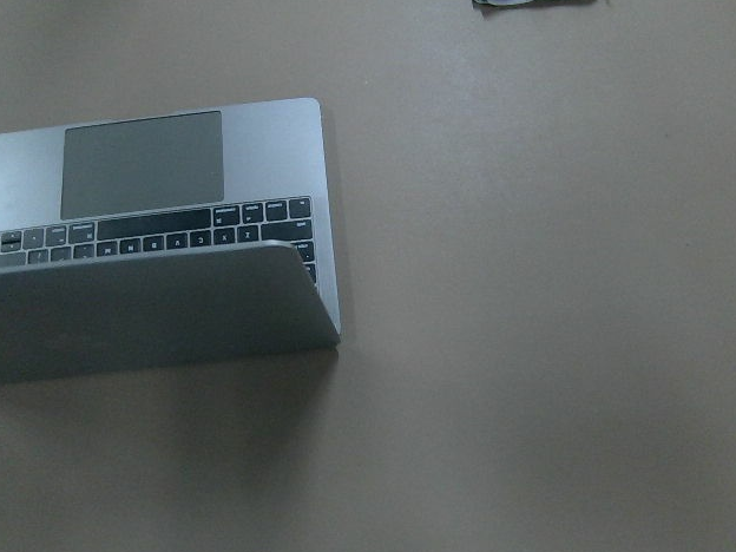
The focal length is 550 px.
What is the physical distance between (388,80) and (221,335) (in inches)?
10.65

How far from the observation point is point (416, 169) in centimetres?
45.4

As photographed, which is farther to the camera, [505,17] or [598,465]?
[505,17]

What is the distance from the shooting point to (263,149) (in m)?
0.455

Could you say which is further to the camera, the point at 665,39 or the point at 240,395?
the point at 665,39

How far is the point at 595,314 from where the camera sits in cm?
41.6

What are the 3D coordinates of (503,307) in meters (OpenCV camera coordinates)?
(0.104, 0.024, 0.420)

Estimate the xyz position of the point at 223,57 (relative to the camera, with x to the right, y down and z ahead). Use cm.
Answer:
(-13.0, -19.7, 49.1)

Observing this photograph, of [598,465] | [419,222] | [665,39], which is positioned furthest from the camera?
[665,39]

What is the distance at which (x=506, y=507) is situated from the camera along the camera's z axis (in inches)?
15.07

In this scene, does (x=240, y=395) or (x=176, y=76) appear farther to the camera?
(x=176, y=76)

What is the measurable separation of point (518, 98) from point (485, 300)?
0.181 m

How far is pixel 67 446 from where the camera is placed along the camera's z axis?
1.335 ft

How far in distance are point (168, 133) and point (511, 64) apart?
0.302 meters

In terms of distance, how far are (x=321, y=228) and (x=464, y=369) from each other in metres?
0.156

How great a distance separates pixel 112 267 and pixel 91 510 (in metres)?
0.266

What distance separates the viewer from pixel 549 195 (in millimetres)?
442

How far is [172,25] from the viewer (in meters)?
0.502

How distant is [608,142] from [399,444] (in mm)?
298

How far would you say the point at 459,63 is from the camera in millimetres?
478

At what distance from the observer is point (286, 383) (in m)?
0.412

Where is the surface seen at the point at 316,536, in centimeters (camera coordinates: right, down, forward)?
(-3.6, 18.3, 38.3)

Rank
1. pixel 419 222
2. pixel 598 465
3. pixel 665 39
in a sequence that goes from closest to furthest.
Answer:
pixel 598 465 < pixel 419 222 < pixel 665 39
